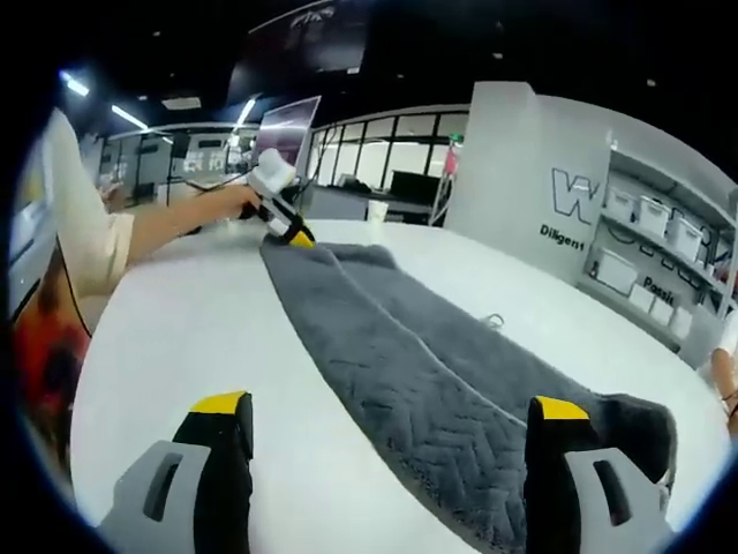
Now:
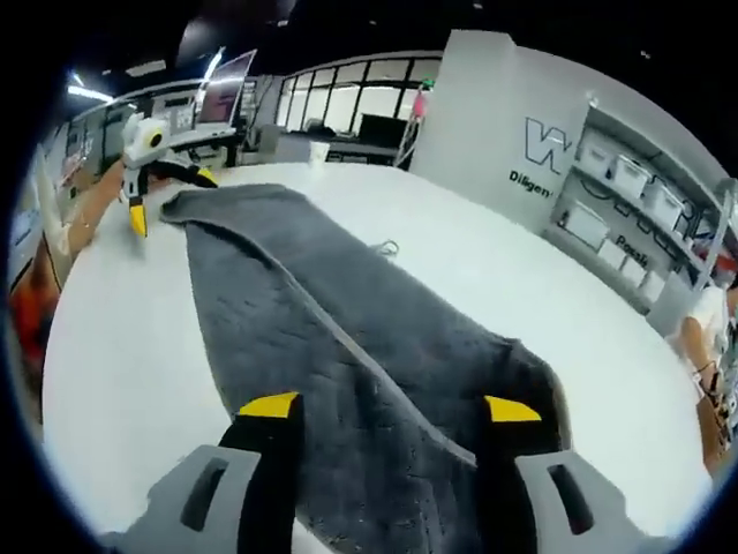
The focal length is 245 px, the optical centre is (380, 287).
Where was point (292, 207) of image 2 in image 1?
[385, 272]
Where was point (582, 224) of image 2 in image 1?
[612, 272]
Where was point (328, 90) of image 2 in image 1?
[358, 145]
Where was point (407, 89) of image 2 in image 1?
[435, 145]
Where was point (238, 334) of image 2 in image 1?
[415, 425]
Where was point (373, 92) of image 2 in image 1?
[402, 148]
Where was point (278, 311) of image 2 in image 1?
[443, 394]
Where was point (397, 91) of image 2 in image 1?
[425, 147]
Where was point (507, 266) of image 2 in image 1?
[576, 327]
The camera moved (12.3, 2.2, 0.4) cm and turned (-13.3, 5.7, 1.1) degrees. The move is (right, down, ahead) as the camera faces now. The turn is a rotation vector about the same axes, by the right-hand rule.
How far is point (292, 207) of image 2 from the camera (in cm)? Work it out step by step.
Match in image 1: (385, 272)
Lens distortion: too large to triangulate
Estimated depth ≈ 40.3 cm
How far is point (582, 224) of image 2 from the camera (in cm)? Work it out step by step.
Match in image 1: (612, 272)
Lens distortion: too large to triangulate
Estimated depth ≈ 144.1 cm
